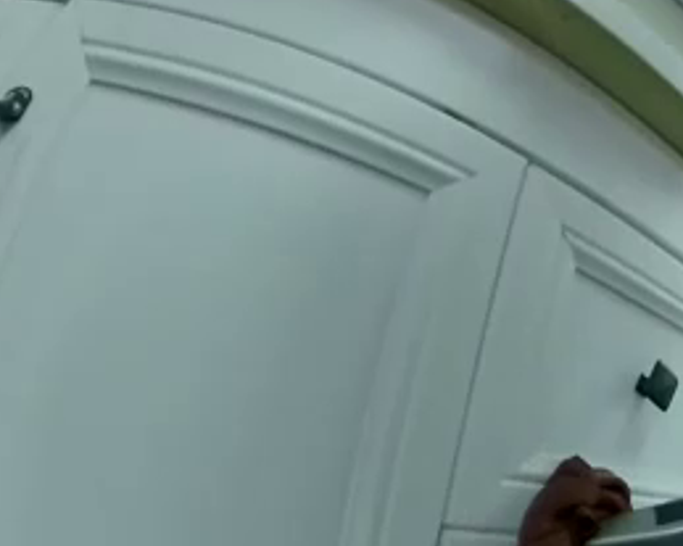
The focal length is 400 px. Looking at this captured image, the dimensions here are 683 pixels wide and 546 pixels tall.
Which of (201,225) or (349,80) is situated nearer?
(201,225)

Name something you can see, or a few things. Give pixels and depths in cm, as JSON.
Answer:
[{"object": "cloth", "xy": [568, 531], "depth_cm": 15.2}]

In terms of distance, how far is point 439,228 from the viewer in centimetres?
21.7

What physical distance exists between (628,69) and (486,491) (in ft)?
0.99

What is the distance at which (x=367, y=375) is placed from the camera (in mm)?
195

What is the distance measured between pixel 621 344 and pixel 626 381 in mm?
26

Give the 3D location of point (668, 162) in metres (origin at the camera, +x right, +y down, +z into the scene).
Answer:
(0.241, -0.111, 0.259)

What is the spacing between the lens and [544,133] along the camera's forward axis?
0.793ft

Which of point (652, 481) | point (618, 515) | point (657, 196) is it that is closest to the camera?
point (618, 515)

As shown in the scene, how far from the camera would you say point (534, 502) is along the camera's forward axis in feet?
0.57

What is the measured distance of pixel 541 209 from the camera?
0.743ft

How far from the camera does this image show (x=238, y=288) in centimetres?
20.0

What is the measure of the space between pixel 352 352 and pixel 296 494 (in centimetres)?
7.2

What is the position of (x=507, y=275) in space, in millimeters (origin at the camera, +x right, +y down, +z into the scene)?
(89, -2, 214)

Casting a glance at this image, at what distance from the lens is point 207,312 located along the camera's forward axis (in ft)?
0.64

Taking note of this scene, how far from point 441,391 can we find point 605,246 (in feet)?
0.48

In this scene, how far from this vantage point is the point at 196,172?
211mm

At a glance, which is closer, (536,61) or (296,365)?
(296,365)
